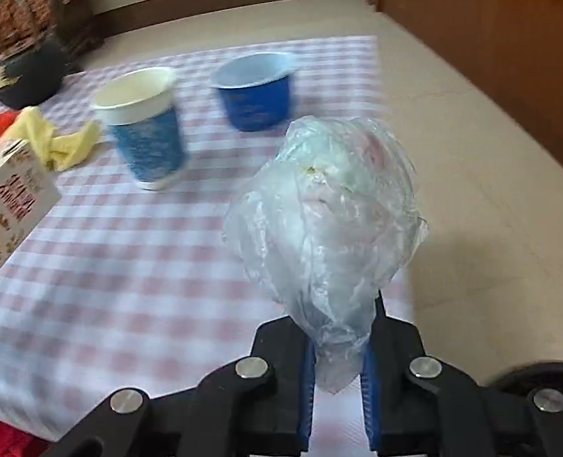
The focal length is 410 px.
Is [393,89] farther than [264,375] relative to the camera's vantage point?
Yes

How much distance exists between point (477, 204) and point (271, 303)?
2.638ft

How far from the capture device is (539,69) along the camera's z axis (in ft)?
2.92

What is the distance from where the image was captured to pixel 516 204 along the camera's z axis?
86.2 cm

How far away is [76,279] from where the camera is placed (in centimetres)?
27.0

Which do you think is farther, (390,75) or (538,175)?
(390,75)

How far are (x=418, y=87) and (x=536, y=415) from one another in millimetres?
1436

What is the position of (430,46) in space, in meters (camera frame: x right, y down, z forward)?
(0.630, -0.776, 1.536)

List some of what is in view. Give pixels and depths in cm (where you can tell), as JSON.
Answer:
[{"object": "blue bowl-shaped tub", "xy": [256, 91], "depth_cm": 33.9}, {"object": "white-rimmed blue paper cup", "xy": [146, 131], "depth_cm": 29.0}, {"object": "crumpled clear plastic bag", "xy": [329, 210]}]

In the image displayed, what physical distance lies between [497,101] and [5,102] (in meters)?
1.34

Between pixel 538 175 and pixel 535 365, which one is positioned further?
pixel 538 175

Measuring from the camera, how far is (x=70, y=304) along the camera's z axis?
0.25m

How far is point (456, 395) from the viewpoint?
0.07 meters

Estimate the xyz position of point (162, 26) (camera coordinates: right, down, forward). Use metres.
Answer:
(-0.838, -1.320, 2.409)

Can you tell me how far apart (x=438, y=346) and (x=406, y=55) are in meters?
1.32

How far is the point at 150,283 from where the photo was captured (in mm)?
259

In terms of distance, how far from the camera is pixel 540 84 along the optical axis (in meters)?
0.91

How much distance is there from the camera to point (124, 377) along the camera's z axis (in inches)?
8.27
